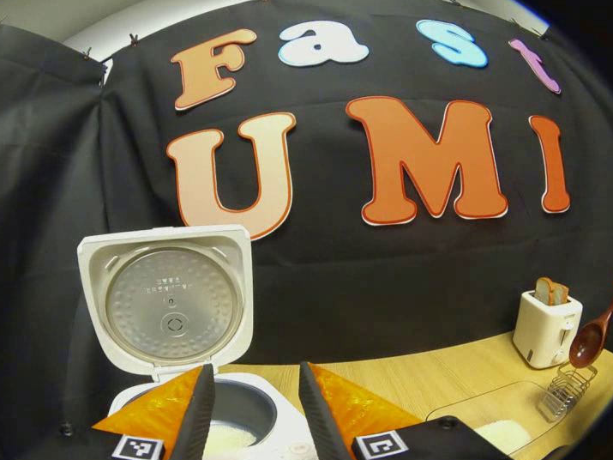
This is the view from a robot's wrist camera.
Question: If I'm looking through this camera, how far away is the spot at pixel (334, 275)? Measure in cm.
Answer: 59.0 cm

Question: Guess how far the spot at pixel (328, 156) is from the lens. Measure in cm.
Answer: 56.0 cm

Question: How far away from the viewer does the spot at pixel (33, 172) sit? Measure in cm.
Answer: 43.6 cm

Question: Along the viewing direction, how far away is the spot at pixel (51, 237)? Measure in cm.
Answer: 48.0 cm

